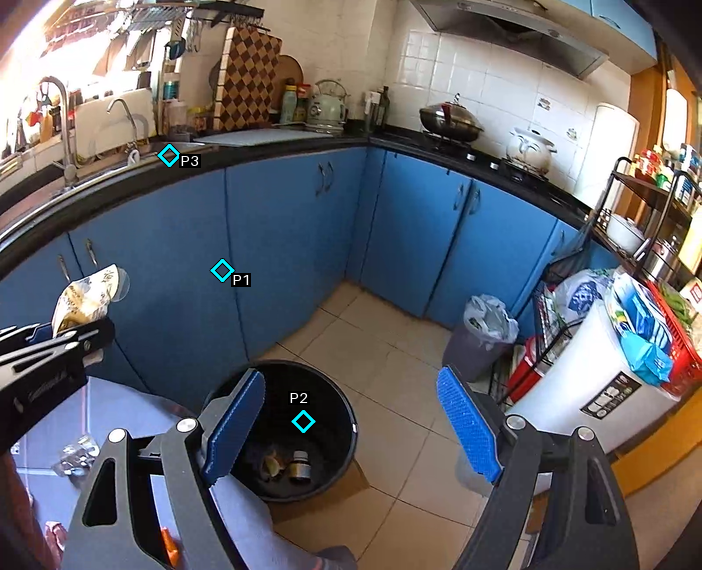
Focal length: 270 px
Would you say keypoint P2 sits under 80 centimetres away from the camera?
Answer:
Yes.
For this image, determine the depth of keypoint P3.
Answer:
42.4 centimetres.
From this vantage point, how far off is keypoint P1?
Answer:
65.1 centimetres.
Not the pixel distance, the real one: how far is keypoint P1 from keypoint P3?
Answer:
33.1 centimetres.
